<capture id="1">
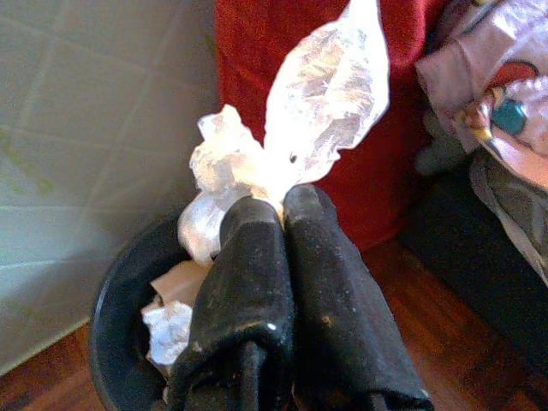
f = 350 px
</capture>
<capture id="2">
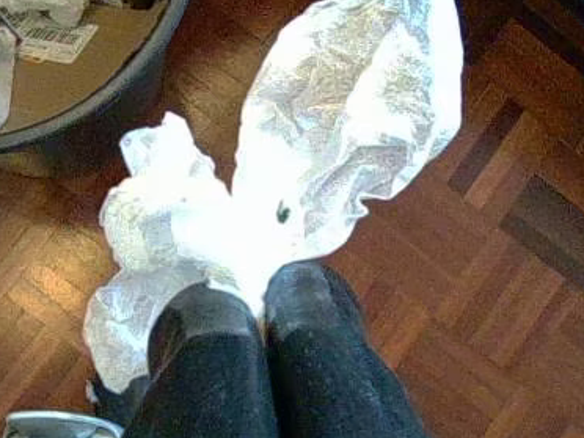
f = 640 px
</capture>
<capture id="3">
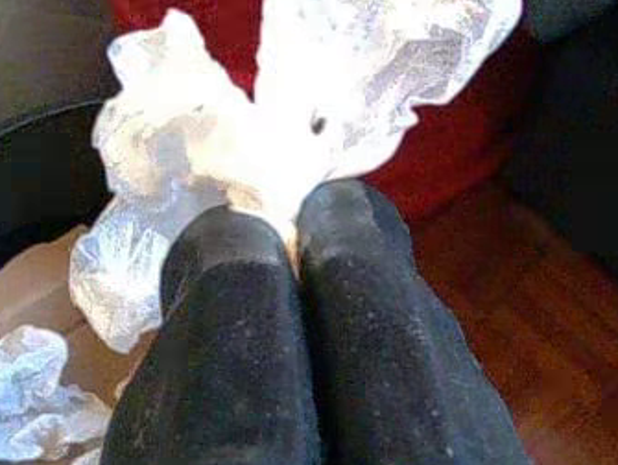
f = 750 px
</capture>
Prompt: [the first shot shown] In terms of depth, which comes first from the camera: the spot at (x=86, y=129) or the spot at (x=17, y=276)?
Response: The spot at (x=86, y=129).

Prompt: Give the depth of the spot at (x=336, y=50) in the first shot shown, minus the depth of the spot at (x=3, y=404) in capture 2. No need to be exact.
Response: -19 in.

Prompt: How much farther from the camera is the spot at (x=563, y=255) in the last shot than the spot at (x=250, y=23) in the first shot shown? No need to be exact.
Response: 17 in.

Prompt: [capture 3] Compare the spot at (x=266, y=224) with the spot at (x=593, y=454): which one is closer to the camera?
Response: The spot at (x=266, y=224).

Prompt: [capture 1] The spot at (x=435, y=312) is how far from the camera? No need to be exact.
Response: About 28 in.

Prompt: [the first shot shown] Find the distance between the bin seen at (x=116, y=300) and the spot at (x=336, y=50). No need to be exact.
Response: About 16 in.

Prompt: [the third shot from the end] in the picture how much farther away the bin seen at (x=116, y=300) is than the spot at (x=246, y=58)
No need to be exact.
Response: About 2 in.

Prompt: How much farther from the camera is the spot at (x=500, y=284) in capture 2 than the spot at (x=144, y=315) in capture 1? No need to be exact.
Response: 11 in.

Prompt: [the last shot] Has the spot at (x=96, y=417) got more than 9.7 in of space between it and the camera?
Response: Yes.

